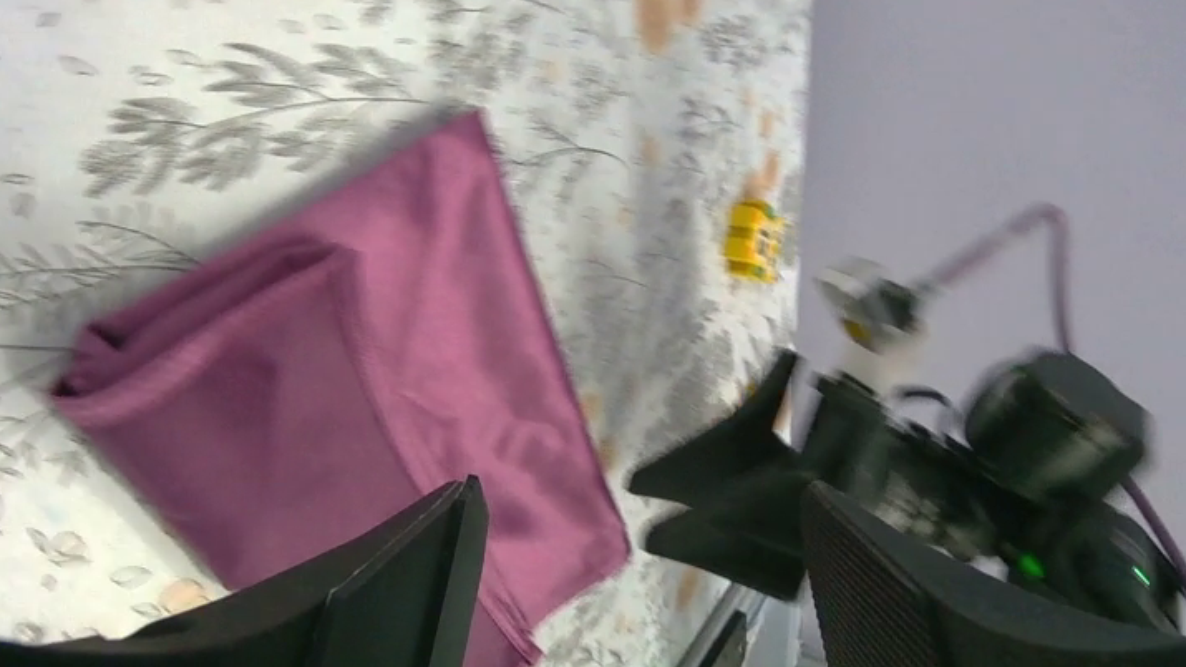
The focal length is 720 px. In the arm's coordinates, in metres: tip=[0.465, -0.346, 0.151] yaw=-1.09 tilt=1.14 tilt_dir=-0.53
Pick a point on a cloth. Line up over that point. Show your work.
Cloth: at (335, 374)
Where the gripper would land: (267, 387)
Gap right in the image: about 0.025 m
Gap up in the image: about -0.004 m
Image right, in the arm's axes = (cos(yaw), sin(yaw)) = (cos(-1.09), sin(-1.09)) = (0.462, -0.887)
Image up, in the arm's axes = (-sin(yaw), cos(yaw)) = (0.887, 0.462)
Move = gap right * image right + gap up * image up = 0.025 * (0.462, -0.887) + (-0.004) * (0.887, 0.462) = (0.008, -0.024) m
Target = tip + move = (0.465, -0.346) + (0.008, -0.024) = (0.473, -0.370) m
Distance to move = sqrt(0.008^2 + (-0.024)^2) = 0.025 m
Already lined up (within 0.02 m)? 0.025 >= 0.02, so no
